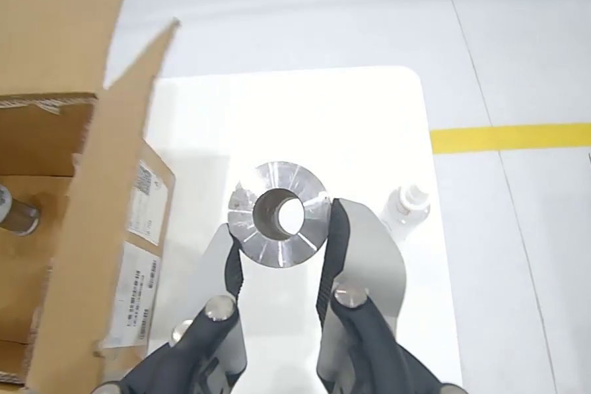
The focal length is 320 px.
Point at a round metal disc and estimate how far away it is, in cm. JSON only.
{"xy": [258, 198], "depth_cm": 11.6}
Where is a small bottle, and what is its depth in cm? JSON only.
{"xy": [407, 205], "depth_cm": 27.1}
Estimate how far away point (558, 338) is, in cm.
85.1
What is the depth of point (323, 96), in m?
0.446
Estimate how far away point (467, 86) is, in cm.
121.1
